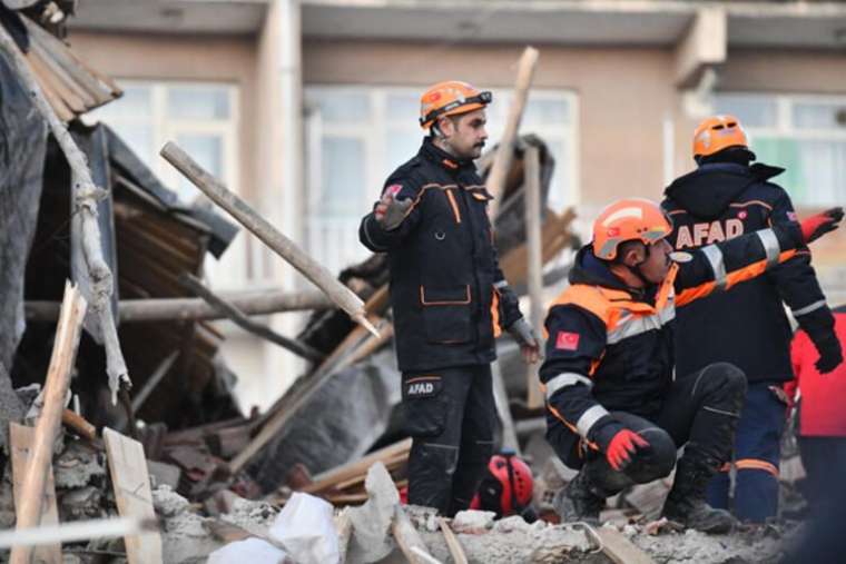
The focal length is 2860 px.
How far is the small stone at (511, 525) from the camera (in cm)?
1110.5
